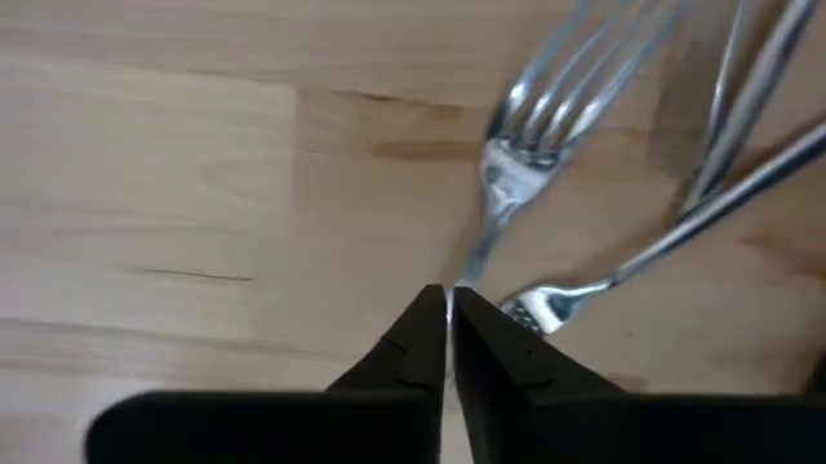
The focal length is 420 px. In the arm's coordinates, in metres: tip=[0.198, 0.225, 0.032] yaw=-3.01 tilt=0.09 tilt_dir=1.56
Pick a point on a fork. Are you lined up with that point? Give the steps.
Fork: pixel (549, 134)
Where the gripper would land: (444, 236)
Gap right in the image ~ 0.032 m
Gap up in the image ~ 0.034 m
Image right, in the arm's axes = (cos(yaw), sin(yaw)) = (cos(-3.01), sin(-3.01)) = (-0.991, -0.131)
Image up, in the arm's axes = (-sin(yaw), cos(yaw)) = (0.131, -0.991)
Move = gap right * image right + gap up * image up = 0.032 * (-0.991, -0.131) + 0.034 * (0.131, -0.991) = (-0.027, -0.038) m
Goal = tip + move = (0.198, 0.225) + (-0.027, -0.038) = (0.171, 0.187) m
Distance to move = sqrt((-0.027)**2 + (-0.038)**2) = 0.047 m
Lined up (within 0.02 m)? 0.047 >= 0.02, so no
